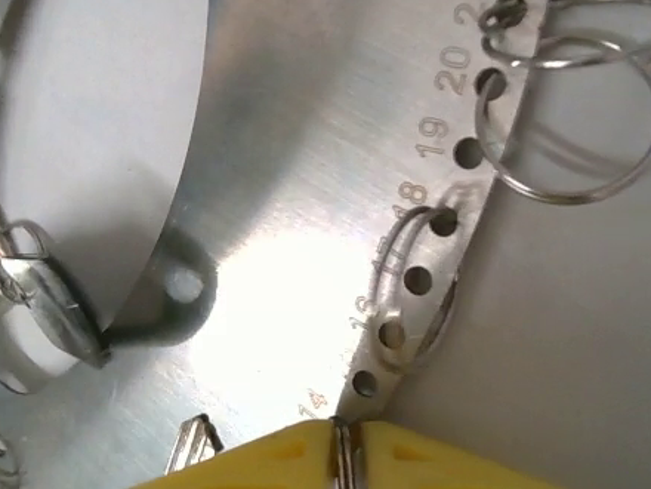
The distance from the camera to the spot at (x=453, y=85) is 8.2 centimetres.
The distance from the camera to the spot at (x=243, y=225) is 10.2 centimetres.
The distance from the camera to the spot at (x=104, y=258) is 11.8 centimetres.
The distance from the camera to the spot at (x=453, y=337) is 8.8 centimetres.
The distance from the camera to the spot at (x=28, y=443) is 13.3 centimetres.
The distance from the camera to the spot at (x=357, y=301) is 9.3 centimetres.
